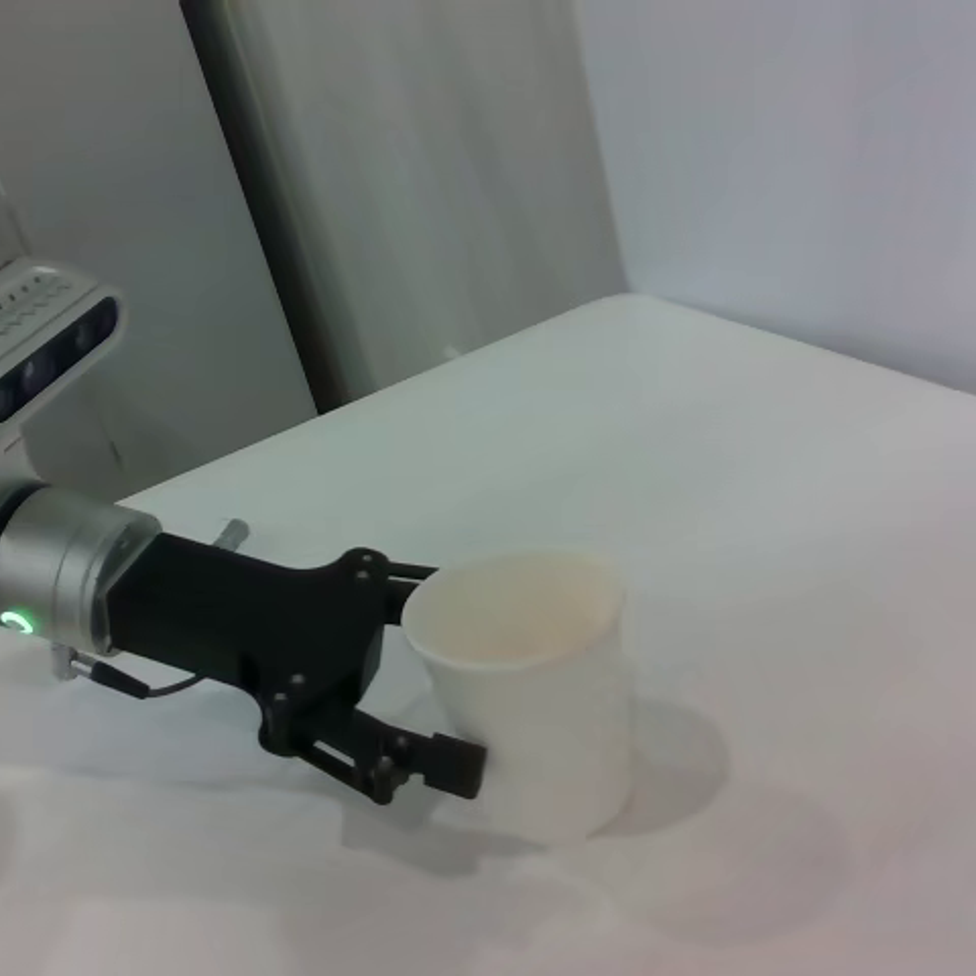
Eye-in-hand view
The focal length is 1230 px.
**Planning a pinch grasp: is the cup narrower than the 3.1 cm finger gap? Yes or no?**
no

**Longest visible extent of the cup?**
approximately 9.7 cm

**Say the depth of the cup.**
approximately 38.3 cm

